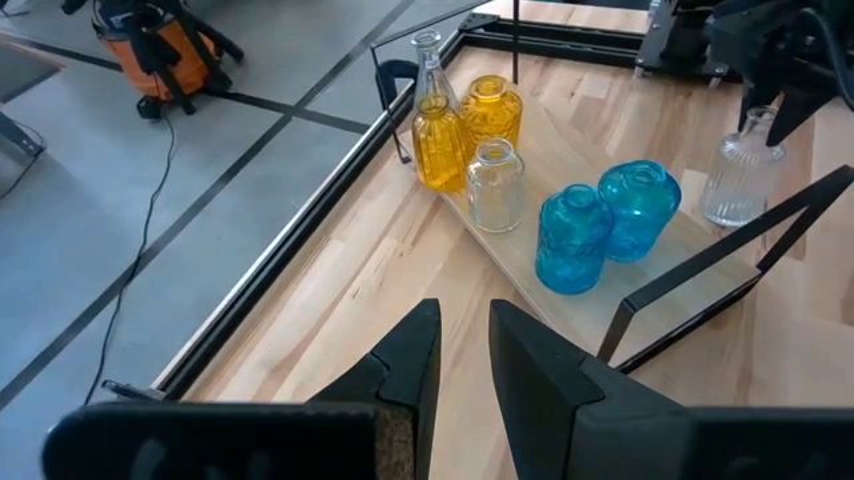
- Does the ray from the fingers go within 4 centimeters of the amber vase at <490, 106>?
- no
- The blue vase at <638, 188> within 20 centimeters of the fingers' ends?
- no
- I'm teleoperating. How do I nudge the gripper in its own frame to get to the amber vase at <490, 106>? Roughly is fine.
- right 0.05 meters, then up 0.04 meters, then forward 0.40 meters
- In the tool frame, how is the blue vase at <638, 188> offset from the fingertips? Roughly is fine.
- right 0.17 meters, then down 0.03 meters, then forward 0.27 meters
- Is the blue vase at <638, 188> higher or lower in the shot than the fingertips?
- higher
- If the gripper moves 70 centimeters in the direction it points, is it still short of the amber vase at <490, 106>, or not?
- no
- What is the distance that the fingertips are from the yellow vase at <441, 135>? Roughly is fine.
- 0.38 meters
